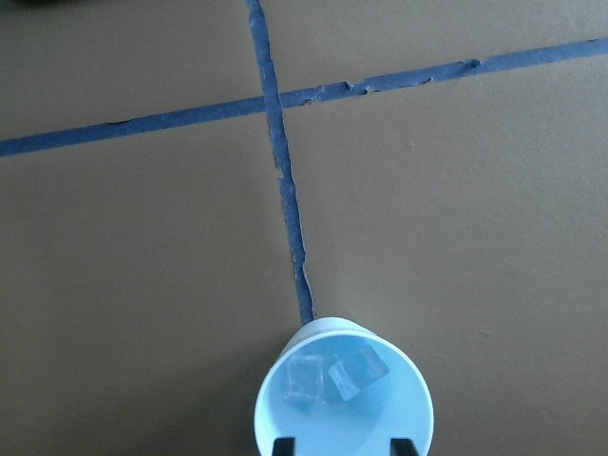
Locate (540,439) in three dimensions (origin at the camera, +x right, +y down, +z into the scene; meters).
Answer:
(0.146, 0.132, 0.271)

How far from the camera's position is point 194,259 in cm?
27.1

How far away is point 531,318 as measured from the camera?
10.69 inches

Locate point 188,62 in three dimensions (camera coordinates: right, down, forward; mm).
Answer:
(-72, -101, 271)

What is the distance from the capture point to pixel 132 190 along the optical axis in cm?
27.1

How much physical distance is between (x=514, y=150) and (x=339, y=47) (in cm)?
12.5

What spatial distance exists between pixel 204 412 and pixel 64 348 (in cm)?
9.6

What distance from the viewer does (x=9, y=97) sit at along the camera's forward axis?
0.27 m

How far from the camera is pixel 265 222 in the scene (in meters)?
0.27

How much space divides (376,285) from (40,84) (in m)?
0.24

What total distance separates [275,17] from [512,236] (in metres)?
0.20

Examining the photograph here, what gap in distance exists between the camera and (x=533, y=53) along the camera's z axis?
0.27 m

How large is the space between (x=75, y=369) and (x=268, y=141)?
0.18 meters

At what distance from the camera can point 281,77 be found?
0.889 feet

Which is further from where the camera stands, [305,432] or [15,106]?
[15,106]

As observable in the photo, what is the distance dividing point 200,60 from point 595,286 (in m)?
0.28

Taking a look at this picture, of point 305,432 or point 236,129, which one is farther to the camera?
point 236,129

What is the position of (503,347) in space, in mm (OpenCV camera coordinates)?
(123, 75, 271)

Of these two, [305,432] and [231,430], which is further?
[231,430]

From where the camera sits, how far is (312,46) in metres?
0.27

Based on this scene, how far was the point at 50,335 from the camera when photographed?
0.890 ft
